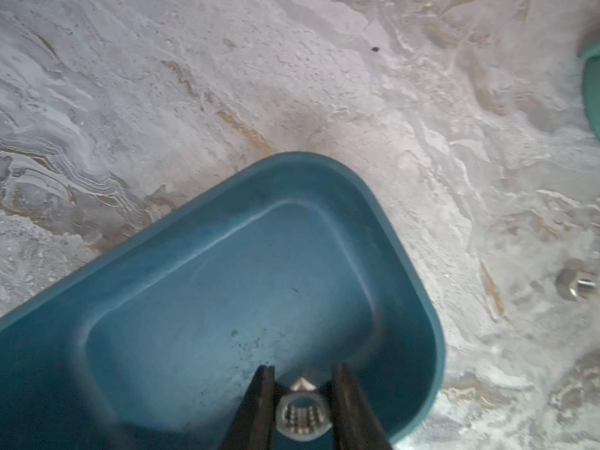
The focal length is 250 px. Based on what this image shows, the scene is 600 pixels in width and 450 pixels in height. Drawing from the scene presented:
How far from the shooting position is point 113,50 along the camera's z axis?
0.19m

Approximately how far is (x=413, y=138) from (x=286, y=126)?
0.10m

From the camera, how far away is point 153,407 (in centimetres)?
18.7

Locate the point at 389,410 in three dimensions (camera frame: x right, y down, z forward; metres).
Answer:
(0.055, 0.106, 0.151)

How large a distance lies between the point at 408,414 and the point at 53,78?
320 millimetres

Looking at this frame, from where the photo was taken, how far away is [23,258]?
18.7 centimetres

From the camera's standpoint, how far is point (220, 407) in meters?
0.19

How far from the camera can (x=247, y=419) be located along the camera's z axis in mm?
65

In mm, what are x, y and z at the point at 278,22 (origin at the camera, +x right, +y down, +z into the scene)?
(-17, -147, 198)

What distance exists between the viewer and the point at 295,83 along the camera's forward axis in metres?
0.20

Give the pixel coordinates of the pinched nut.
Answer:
(302, 418)

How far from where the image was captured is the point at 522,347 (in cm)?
20.8

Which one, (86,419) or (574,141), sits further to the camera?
(574,141)

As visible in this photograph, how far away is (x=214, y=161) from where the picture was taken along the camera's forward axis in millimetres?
195

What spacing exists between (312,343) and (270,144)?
0.488ft

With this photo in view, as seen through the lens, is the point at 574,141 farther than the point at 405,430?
Yes

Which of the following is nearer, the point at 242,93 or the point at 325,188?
the point at 325,188

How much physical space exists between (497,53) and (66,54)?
0.34 m
